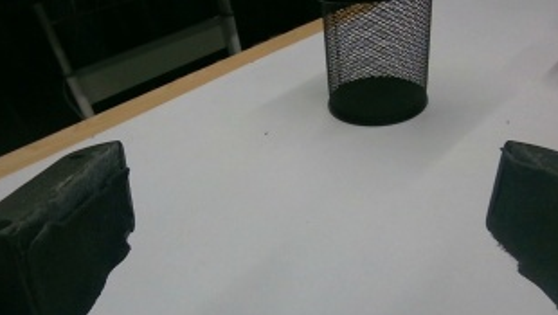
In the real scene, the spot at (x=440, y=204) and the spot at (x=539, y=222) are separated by 16.1 centimetres, point to point.
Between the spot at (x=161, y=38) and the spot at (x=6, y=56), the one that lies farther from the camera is the spot at (x=161, y=38).
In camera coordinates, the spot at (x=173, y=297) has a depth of 20.0 centimetres.
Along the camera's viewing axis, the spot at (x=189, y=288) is 20.4 centimetres out.
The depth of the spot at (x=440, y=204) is 22.8 centimetres.
